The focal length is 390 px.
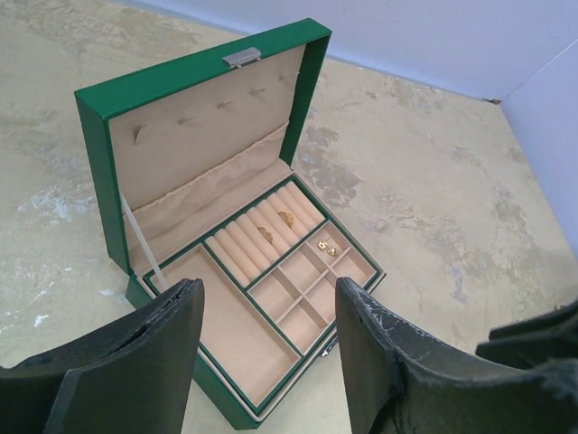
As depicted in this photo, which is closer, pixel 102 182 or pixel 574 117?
pixel 102 182

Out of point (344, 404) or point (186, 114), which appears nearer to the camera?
point (186, 114)

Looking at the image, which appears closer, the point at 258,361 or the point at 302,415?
the point at 258,361

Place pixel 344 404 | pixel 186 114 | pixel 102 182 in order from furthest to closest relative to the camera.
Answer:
pixel 344 404 → pixel 186 114 → pixel 102 182

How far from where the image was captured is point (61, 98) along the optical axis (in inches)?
17.99

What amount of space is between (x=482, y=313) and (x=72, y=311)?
543 millimetres

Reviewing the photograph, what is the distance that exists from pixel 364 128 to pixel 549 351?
1.464ft

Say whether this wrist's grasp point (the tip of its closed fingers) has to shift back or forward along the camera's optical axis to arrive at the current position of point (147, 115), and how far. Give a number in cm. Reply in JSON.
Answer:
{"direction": "forward", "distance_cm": 11.2}

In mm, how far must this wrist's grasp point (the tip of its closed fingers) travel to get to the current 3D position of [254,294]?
249

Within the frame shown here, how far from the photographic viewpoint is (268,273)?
1.296 ft

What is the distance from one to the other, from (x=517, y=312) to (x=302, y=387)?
405 millimetres

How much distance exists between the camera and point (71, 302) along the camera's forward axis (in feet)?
1.187

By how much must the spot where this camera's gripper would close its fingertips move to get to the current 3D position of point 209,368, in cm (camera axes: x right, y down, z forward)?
(-6.0, 10.3, 18.1)

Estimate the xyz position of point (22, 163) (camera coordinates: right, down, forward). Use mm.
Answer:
(-280, -56, 402)

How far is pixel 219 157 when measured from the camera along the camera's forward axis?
1.213 feet

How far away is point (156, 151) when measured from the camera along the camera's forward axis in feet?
0.955

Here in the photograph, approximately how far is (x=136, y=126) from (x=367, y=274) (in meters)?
0.308

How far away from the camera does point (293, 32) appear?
1.070ft

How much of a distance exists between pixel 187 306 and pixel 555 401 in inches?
4.03

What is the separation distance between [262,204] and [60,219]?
209mm

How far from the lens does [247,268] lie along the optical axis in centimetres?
39.1

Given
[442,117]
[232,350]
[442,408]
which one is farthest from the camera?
[442,117]

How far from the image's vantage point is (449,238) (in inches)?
24.64

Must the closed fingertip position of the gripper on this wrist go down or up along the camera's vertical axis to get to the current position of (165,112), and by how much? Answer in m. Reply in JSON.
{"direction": "up", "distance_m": 0.100}

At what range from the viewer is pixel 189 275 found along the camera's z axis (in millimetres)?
378

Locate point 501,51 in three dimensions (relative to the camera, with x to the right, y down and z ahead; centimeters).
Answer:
(44.9, -34.8, 81.5)

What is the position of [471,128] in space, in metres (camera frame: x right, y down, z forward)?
(0.385, -0.185, 0.815)
